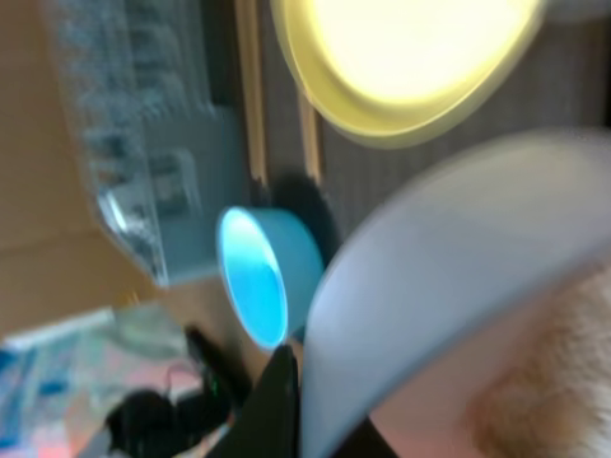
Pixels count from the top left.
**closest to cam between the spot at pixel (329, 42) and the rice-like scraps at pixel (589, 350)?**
The rice-like scraps at pixel (589, 350)

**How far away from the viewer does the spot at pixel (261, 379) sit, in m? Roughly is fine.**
0.08 m

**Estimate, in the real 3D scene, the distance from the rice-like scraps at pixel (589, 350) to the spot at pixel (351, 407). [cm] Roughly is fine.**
9 cm

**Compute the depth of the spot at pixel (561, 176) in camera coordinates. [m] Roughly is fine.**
0.06 m

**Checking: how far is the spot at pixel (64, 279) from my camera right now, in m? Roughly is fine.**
0.95 m

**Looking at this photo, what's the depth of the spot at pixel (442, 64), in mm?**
199 mm

